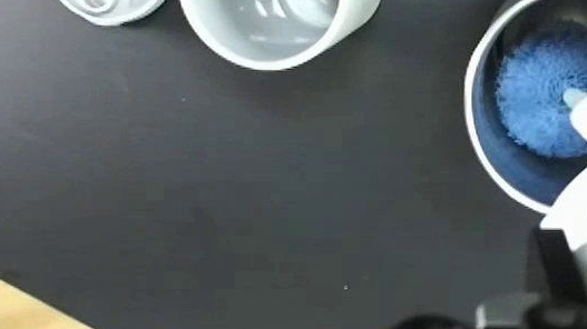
Q: Let me know whether pixel (114, 97) is farther from the camera than 30 cm. Yes or no?
A: Yes.
Q: What's the camera's distance to pixel (188, 25), in cm? Reply in plain English.
A: Looks like 56.0 cm.
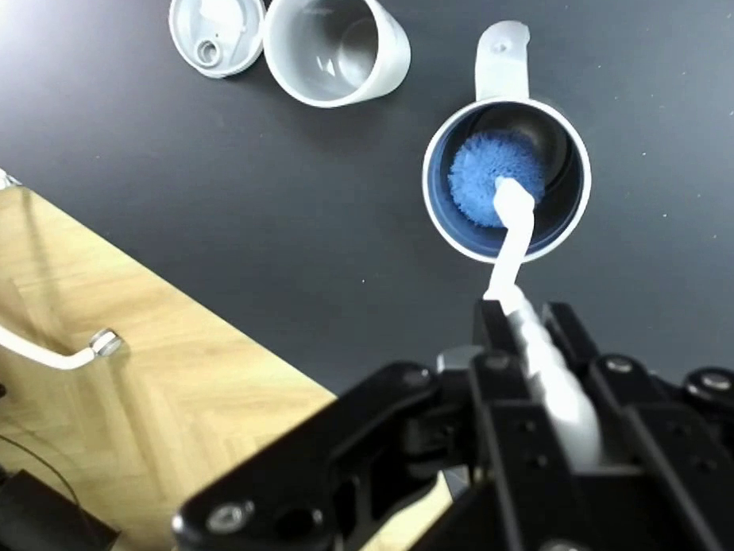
Q: Let me know whether pixel (715, 242) is farther from the camera than 23 cm. Yes or no?
A: Yes.
Q: What's the camera's distance to pixel (701, 203), in cm? Reply in plain English.
A: Looks like 47.4 cm.
